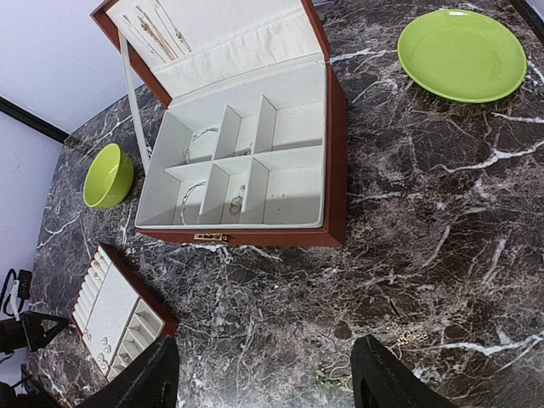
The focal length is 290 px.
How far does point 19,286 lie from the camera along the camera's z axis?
0.378 metres

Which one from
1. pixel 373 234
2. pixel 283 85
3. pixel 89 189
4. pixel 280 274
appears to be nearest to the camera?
pixel 373 234

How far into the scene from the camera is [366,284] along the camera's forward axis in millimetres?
238

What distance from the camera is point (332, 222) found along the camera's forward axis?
22.7 cm

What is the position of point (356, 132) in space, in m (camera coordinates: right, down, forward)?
(0.097, -0.076, 0.290)

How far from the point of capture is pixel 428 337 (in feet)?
0.645

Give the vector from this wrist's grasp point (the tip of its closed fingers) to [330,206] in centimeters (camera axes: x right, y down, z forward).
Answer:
(5.1, -5.1, 12.9)

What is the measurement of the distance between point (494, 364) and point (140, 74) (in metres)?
0.488

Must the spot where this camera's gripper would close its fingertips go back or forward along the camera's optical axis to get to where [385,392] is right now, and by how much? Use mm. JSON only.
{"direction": "back", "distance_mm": 26}

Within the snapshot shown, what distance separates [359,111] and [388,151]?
0.060 metres

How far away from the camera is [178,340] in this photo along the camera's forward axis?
0.314 m

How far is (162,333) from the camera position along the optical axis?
0.305 m

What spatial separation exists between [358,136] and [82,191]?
573 millimetres

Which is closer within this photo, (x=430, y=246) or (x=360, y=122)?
(x=430, y=246)

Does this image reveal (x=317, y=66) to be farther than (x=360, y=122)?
No

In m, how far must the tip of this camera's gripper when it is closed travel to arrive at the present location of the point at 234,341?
0.210

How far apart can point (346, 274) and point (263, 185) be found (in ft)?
0.414

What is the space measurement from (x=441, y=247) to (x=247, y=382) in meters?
0.224

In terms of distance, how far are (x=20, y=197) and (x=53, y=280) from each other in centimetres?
33.2

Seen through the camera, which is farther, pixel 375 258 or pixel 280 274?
pixel 280 274

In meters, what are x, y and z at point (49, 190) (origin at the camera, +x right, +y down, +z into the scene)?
(-0.631, -0.041, 0.698)

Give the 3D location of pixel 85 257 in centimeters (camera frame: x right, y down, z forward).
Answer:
(-33.8, 10.1, 47.5)

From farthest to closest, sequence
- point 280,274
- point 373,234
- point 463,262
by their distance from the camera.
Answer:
1. point 280,274
2. point 373,234
3. point 463,262

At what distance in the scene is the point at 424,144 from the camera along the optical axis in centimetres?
25.0

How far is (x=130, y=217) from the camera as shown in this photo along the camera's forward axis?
0.433 meters

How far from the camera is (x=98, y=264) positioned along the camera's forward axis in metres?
0.405

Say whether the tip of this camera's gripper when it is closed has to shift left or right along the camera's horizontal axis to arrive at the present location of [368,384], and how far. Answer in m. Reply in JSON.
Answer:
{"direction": "right", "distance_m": 0.035}
